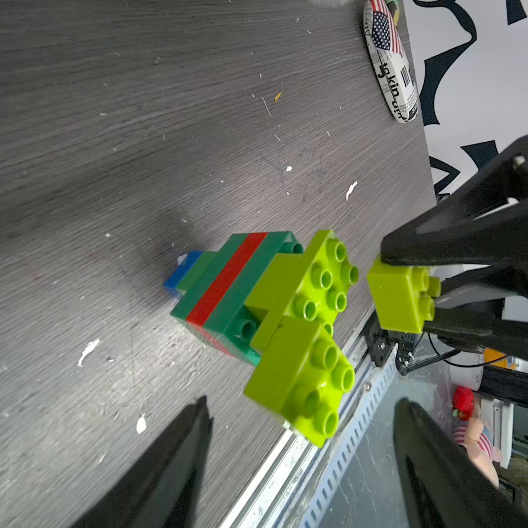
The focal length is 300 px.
Question: Discarding the one that sits higher in the picture, which of the square lime brick seen at 400,293 or the fitted lime top brick seen at 301,384 is kept?
Answer: the fitted lime top brick

Question: Name the side of the square lime brick seen at 400,293 where the fitted lime top brick seen at 301,384 is, left or right.
Answer: left

